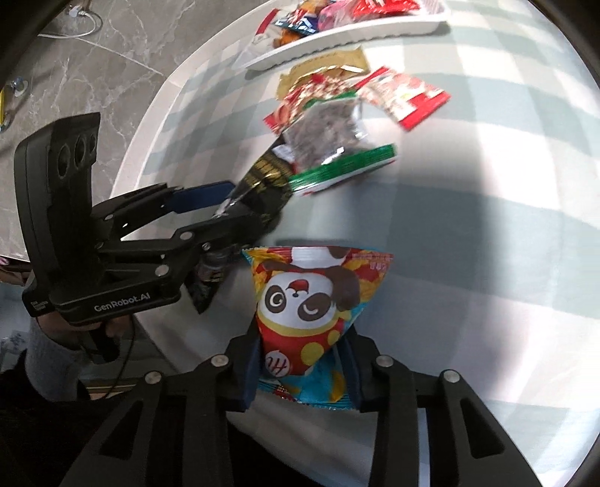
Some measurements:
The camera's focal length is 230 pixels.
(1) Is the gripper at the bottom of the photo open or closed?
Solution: Partly open, around a packet
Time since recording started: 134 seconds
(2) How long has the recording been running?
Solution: 134 seconds
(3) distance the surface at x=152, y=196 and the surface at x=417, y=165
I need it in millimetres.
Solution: roughly 190 mm
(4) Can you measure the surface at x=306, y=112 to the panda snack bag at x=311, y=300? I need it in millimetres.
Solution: roughly 127 mm
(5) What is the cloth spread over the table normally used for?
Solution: It is used to cover and protect a table.
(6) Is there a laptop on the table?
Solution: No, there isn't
